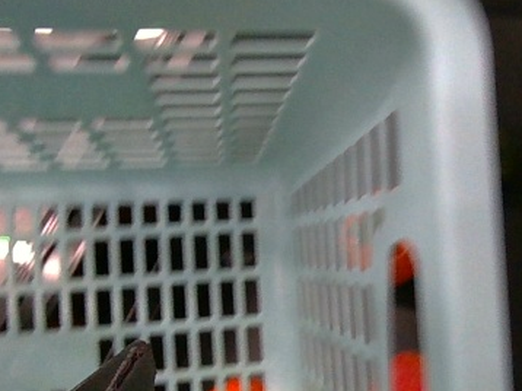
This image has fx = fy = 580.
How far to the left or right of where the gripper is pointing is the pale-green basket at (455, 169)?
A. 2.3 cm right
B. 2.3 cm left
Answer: A
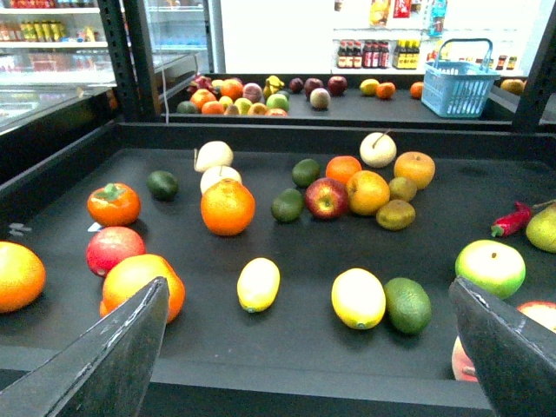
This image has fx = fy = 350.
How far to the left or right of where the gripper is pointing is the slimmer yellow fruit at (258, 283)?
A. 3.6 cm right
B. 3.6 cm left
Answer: B
